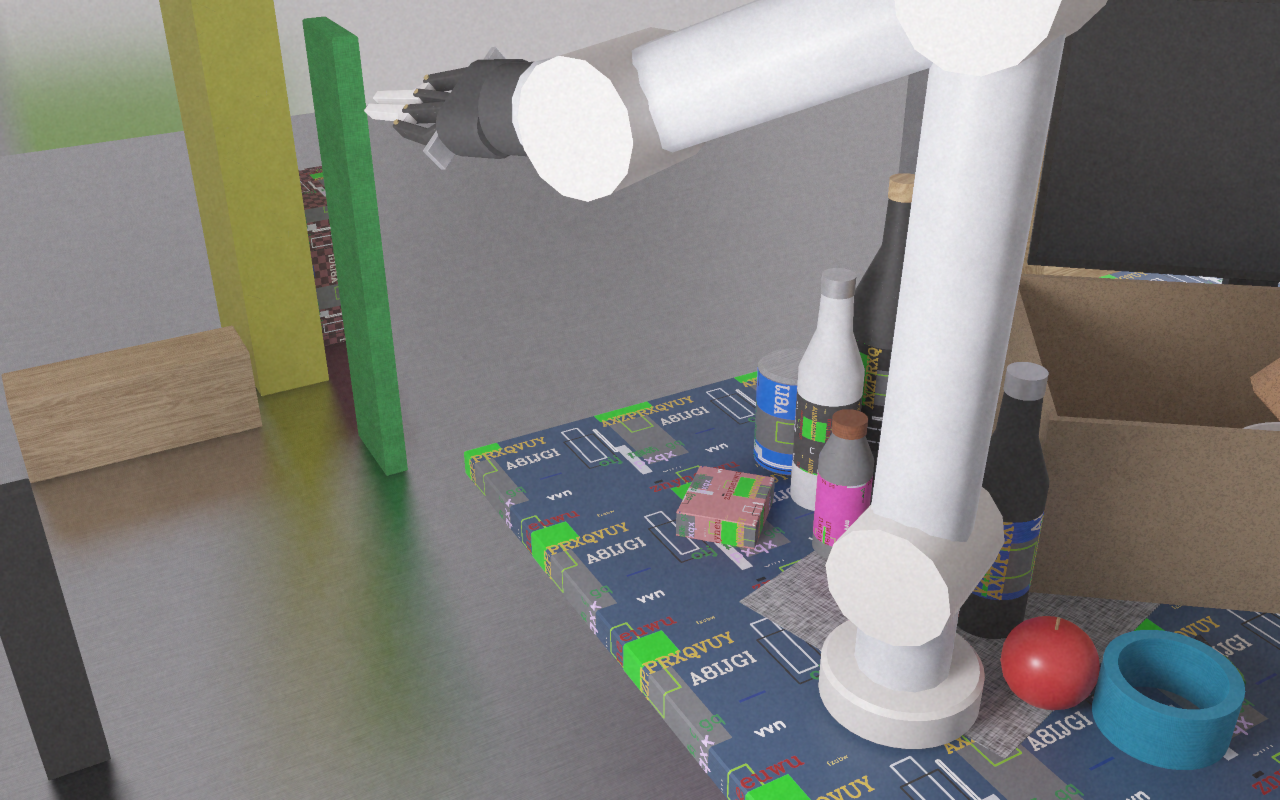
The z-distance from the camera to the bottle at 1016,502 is 92.1 cm.
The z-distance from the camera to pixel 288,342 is 293.9 cm.
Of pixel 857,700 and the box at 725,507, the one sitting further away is the box at 725,507.
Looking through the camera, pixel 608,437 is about 127.2 cm away.
